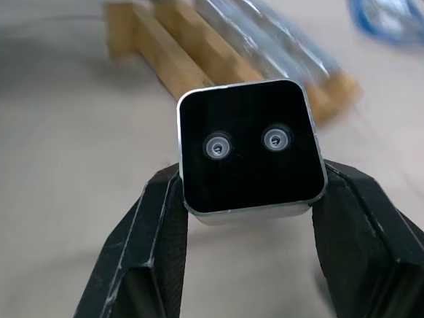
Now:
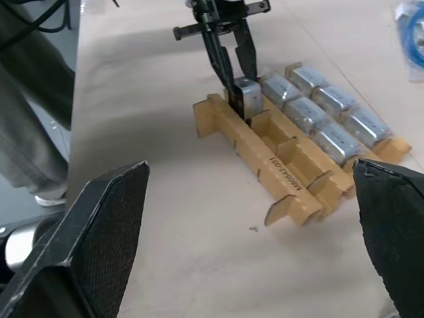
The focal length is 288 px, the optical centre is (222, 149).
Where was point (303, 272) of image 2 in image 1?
hidden
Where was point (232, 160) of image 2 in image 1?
[152, 86]
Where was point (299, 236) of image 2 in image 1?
hidden
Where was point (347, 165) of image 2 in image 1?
hidden
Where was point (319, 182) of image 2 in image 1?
hidden
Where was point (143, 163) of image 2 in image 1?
on the gripper
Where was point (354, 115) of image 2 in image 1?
[302, 47]
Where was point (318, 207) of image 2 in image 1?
hidden
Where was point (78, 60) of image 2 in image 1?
out of view
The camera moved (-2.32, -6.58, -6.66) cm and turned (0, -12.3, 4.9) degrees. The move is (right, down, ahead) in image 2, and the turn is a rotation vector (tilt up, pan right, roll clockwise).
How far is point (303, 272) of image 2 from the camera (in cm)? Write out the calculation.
In image 1: hidden, so can't triangulate
Estimated depth ≈ 25.3 cm
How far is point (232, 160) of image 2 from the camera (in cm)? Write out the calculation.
In image 1: (152, 86)
Lens distortion: small
Without the rotation = (152, 86) rotated by (0, 12.3, -4.9) degrees = (210, 91)
Parallax in y = 91 - 160 = -69 px
Pixels from centre = 91 - 149 = -58 px
Depth = (focal length · move down - pixels from centre · move ahead) / parallax = (288 · (-6.58) - (-58) · (-6.66)) / (-69) = (-1895.04 - 386.28) / (-69) = -2281.32 / (-69) = 33.1 cm
